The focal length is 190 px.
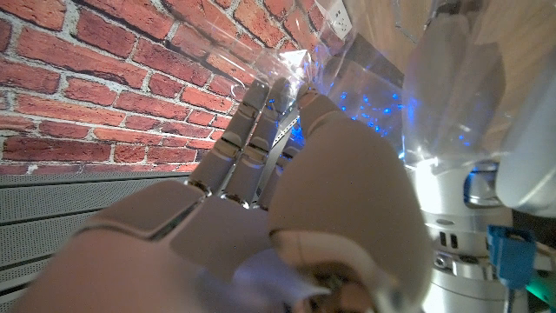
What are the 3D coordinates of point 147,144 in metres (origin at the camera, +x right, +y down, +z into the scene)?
(-0.451, -0.058, 0.651)

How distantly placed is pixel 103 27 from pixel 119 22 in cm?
2.8

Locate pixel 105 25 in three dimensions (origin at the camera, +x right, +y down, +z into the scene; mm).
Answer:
(-331, -240, 364)

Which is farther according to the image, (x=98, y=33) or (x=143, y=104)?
(x=143, y=104)

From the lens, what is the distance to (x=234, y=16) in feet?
1.563

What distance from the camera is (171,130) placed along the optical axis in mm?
657

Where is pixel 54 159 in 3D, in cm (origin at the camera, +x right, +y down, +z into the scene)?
(-59.0, -0.9, 50.3)

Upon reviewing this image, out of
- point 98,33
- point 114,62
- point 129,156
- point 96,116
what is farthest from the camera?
point 129,156

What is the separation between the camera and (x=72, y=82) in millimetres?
405

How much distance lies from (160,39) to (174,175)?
21.29 inches

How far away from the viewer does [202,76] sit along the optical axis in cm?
55.8

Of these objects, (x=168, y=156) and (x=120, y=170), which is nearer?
(x=120, y=170)

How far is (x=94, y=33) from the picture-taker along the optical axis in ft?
1.197

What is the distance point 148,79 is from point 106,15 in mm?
141

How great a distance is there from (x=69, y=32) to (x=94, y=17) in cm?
4.9

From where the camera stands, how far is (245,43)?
546mm

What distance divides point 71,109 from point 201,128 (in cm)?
33.2

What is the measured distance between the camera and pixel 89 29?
35.7 centimetres

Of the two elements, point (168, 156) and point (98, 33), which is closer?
point (98, 33)

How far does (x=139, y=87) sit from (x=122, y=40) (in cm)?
11.2

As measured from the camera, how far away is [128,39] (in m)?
0.398

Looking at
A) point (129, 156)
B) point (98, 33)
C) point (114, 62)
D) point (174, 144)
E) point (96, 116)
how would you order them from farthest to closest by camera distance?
1. point (174, 144)
2. point (129, 156)
3. point (96, 116)
4. point (114, 62)
5. point (98, 33)

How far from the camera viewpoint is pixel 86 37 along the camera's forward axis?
1.195 feet
